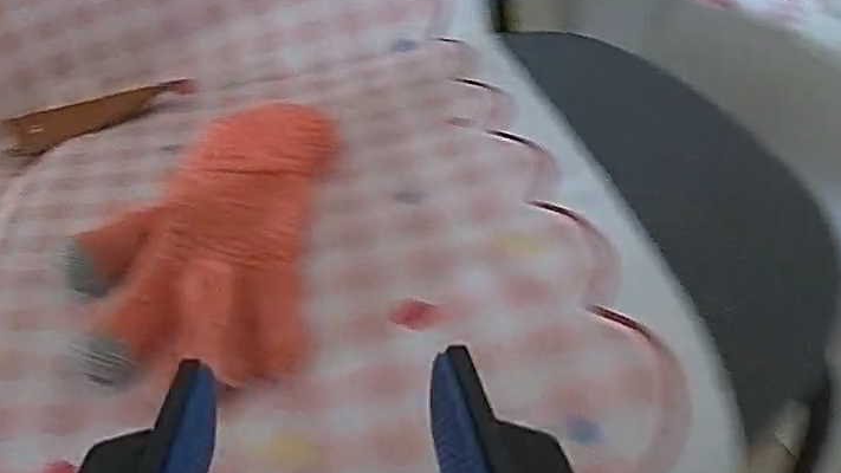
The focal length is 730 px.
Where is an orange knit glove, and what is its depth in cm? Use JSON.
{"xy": [205, 261], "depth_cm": 30.5}
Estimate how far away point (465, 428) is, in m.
0.098
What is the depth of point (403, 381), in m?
0.258
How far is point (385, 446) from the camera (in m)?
0.237
